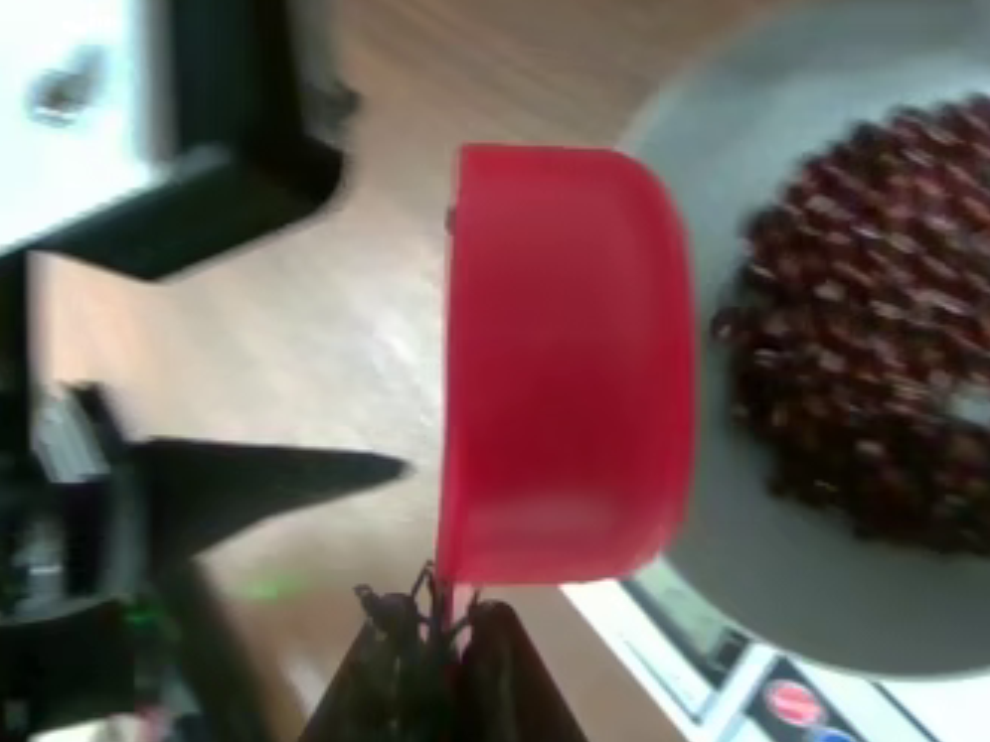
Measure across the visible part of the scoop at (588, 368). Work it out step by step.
Physical size ≈ 2.7 cm
Endpoints: (448, 363), (693, 372)
Size in the image = sqrt((693 - 448)^2 + (372 - 363)^2) = 245 px
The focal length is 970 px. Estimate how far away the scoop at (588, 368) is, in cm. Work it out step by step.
Distance = focal length * physical size / size in the image = 970 * 2.7 / 245 = 10.7 cm
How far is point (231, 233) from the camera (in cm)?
13.3
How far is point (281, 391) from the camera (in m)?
0.476
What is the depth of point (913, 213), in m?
0.197
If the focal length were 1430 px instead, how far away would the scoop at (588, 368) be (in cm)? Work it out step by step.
Distance = focal length * physical size / size in the image = 1430 * 2.7 / 245 = 15.8 cm
